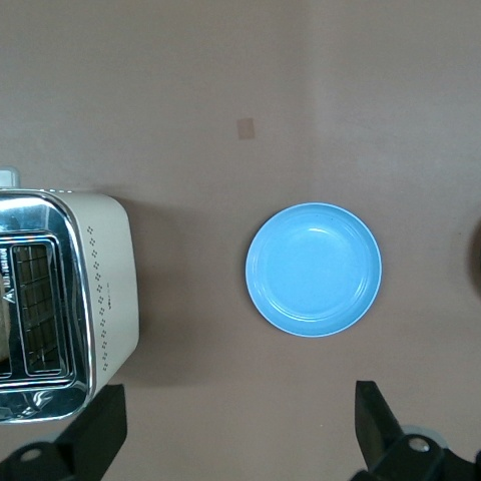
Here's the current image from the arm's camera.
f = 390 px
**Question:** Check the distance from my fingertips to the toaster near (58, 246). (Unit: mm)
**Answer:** I'd put it at 313 mm.

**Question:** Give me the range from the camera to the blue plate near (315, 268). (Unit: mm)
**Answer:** The camera is 580 mm from the blue plate near (315, 268).

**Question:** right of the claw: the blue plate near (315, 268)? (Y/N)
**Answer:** Y

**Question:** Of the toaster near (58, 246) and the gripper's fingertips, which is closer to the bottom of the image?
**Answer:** The gripper's fingertips are closer to the bottom edge than the toaster near (58, 246).

